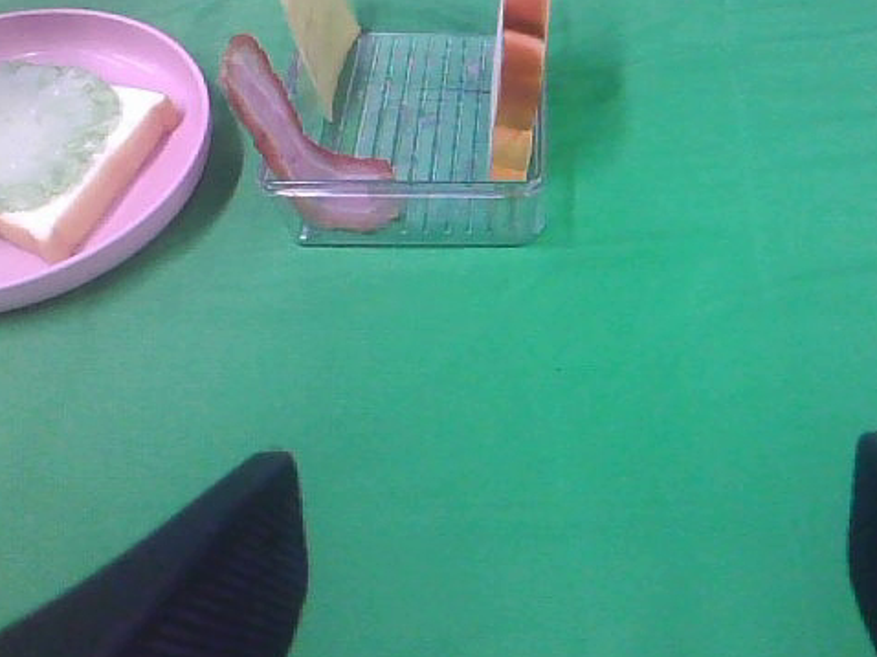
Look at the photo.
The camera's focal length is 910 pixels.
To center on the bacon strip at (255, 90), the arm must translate left.
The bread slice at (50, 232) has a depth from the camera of 0.435 metres.
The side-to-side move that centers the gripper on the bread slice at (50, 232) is 0.236 metres left.
